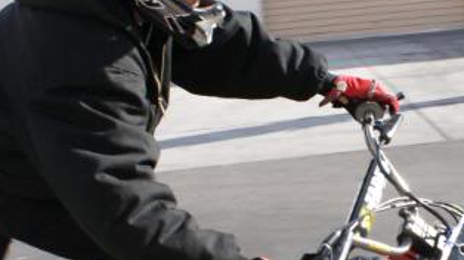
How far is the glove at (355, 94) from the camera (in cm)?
208.0
